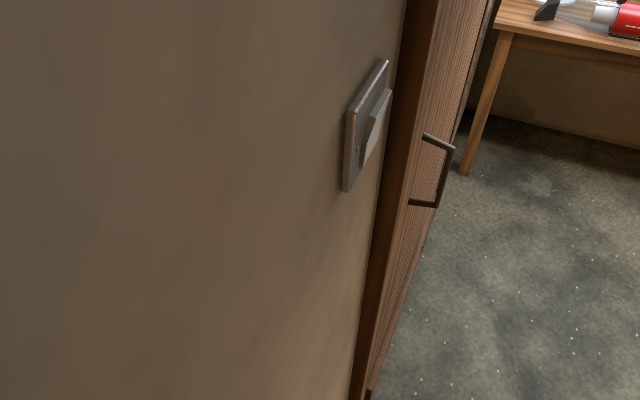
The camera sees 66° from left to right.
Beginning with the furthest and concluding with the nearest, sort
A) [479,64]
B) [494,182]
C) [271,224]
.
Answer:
[479,64], [494,182], [271,224]

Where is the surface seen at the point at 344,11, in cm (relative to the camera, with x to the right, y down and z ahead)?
(1.5, -11.6, 30.1)

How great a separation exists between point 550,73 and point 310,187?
2.386 m

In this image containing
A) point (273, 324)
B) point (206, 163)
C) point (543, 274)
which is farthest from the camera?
point (543, 274)

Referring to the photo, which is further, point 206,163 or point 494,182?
point 494,182

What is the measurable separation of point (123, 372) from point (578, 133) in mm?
2746

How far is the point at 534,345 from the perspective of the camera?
5.551ft

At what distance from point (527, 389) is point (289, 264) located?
4.999ft

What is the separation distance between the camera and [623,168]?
2.344m

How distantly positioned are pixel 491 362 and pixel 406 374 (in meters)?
0.295

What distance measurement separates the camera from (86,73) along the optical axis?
125 mm

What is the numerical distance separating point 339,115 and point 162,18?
222 mm

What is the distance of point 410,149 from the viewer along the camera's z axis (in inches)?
22.86

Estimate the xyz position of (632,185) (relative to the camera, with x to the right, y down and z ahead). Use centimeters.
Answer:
(144.4, -6.7, 226.3)

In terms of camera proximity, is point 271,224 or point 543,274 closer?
point 271,224

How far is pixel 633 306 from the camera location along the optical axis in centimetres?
180.9

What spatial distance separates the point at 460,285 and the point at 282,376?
5.061 feet

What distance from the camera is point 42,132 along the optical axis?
0.118 metres

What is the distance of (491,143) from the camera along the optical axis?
8.060 ft

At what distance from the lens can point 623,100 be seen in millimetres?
2315

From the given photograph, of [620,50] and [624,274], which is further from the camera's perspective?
[624,274]

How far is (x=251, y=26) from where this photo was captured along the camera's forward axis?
0.198m

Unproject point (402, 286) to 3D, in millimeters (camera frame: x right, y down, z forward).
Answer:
(244, 255, 1445)
